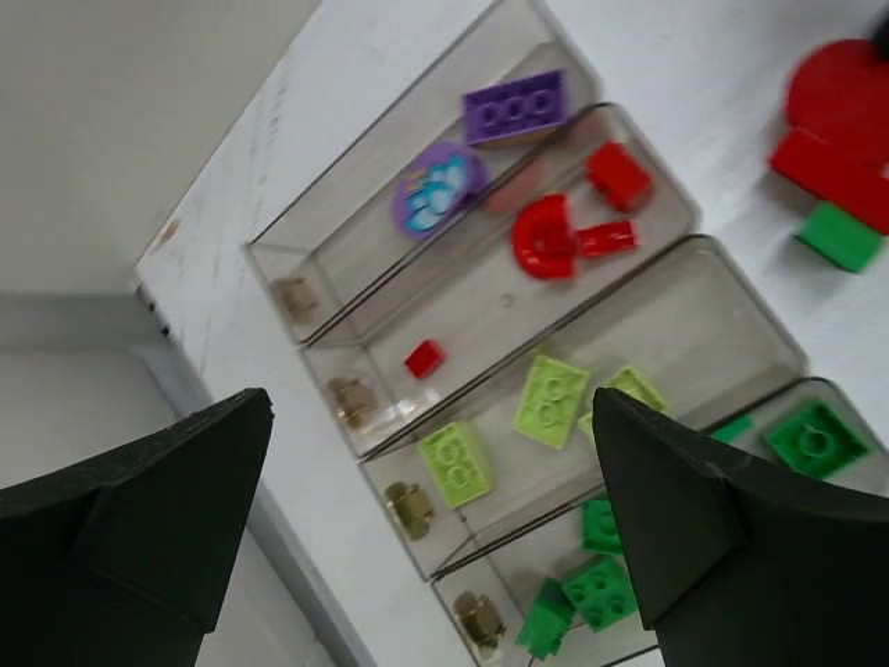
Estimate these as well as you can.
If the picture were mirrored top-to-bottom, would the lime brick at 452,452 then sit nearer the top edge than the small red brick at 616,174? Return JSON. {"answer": "yes"}
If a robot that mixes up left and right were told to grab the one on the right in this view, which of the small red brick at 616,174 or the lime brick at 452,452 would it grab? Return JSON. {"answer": "the lime brick"}
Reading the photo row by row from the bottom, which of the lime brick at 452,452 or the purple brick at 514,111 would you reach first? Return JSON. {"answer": "the lime brick"}
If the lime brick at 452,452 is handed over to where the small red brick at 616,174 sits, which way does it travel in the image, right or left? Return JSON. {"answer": "right"}
